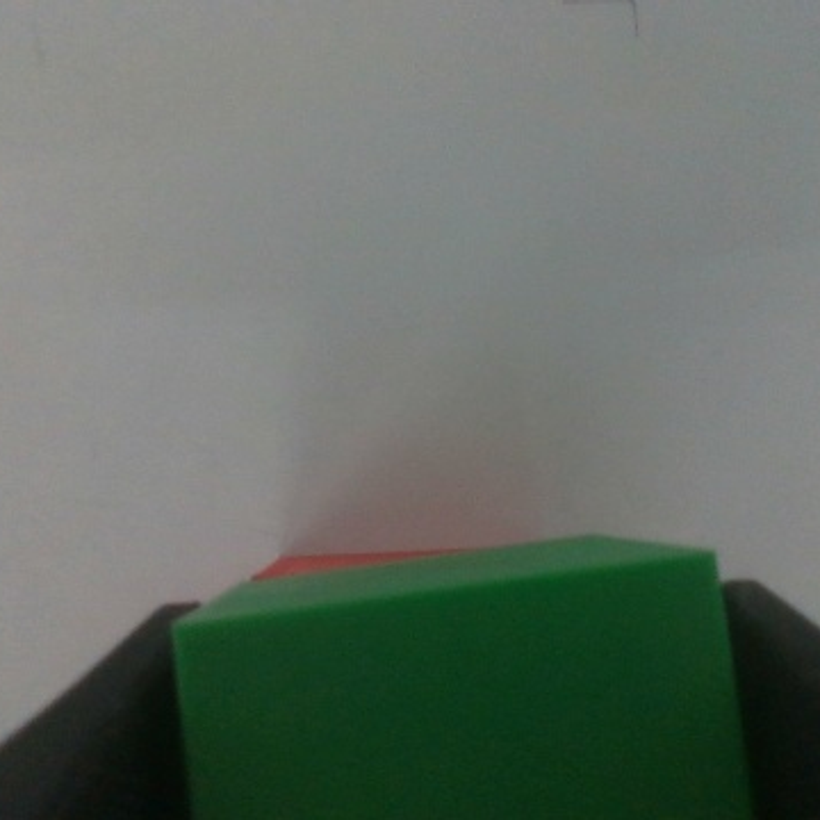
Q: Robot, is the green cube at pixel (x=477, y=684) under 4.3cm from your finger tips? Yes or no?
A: Yes
